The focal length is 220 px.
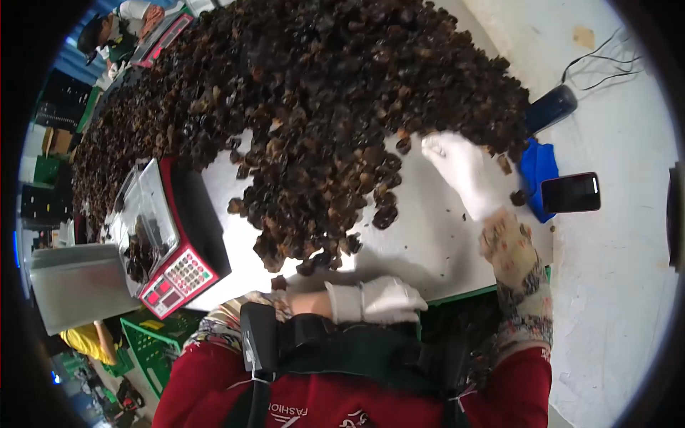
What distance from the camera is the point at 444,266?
0.387 m

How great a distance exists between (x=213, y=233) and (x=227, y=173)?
137 mm

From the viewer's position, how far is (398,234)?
395 millimetres

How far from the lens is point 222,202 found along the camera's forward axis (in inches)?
16.60

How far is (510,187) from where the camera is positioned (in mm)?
389

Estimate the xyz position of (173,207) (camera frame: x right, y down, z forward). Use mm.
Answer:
(-357, -20, 338)

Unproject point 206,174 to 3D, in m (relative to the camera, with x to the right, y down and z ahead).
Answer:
(-0.339, -0.102, 0.435)

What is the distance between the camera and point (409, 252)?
1.285 feet

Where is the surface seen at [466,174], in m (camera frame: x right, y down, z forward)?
(0.164, -0.060, 0.271)

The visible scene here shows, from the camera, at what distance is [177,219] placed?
335mm

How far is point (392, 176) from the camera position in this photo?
38.5 centimetres

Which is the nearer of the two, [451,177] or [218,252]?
[451,177]

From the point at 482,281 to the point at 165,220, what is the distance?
69.0cm

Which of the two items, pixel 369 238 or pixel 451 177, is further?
pixel 369 238

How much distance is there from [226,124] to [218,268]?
315 millimetres

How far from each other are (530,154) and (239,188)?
2.120 ft

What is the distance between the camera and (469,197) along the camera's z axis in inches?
10.96

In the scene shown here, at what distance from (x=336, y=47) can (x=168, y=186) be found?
0.441 meters

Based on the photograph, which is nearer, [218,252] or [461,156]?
[461,156]

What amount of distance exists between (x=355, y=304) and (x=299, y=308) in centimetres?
7.6

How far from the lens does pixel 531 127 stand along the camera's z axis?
0.347 meters
